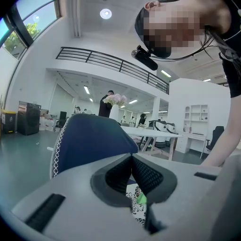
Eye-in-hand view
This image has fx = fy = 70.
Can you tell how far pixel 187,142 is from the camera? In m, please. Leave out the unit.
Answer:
1.76
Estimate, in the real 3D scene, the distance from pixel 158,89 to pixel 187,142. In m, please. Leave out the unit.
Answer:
2.79
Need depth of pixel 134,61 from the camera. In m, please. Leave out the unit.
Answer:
2.93
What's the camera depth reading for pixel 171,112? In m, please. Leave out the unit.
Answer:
3.09
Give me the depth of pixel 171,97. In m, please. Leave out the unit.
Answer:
3.11
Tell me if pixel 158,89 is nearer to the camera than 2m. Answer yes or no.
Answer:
no
